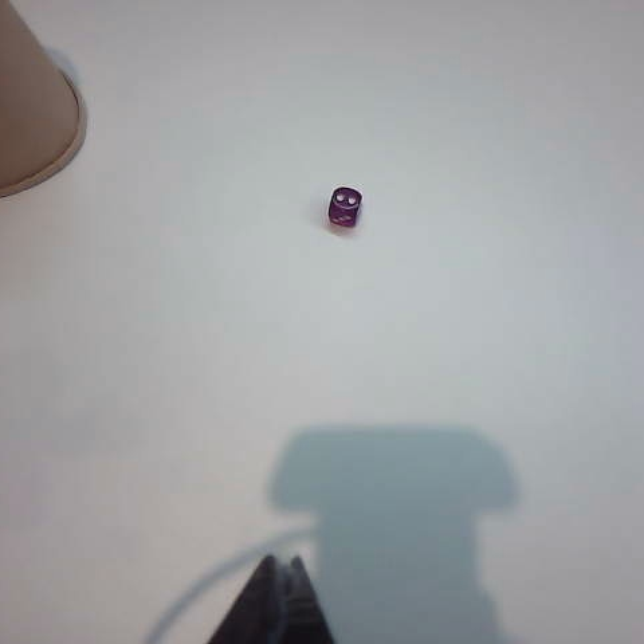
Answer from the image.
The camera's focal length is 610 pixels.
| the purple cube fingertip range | 17.5 centimeters |
